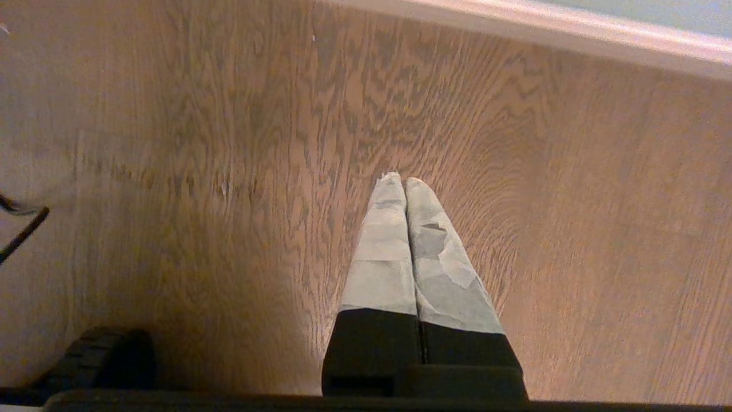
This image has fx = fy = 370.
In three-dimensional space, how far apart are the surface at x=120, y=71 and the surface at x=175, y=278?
297 millimetres

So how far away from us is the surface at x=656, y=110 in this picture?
503 millimetres

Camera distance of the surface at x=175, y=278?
544 millimetres

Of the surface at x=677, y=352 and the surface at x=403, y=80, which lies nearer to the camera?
the surface at x=403, y=80

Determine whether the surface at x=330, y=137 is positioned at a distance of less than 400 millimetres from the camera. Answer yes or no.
no

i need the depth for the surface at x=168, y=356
568 millimetres

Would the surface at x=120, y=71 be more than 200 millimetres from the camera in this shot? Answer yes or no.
yes

